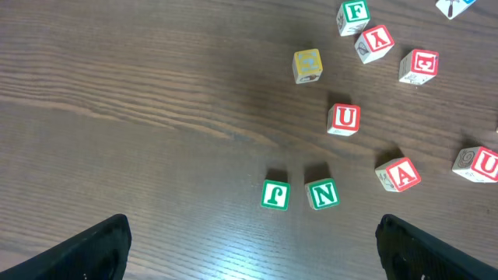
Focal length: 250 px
(1) If a vertical crop line were drawn between the block near 476,162 and the yellow-faced cube near 306,62, which side, left or right, should you keep to retain the block near 476,162?
Solution: right
(2) To group a napkin with the block near 476,162, which side of the photo, right or left, should it be placed on?
Solution: right
